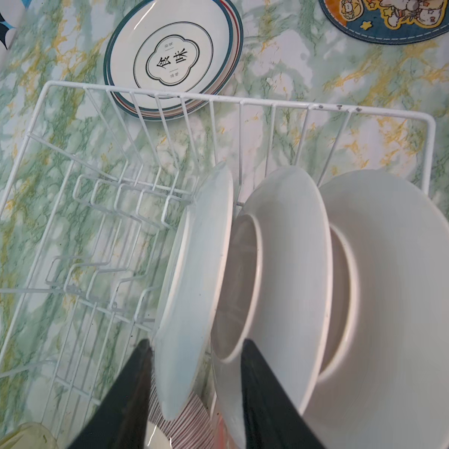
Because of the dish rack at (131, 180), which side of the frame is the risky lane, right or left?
Left.
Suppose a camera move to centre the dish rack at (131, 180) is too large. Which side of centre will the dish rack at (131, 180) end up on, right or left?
Right.
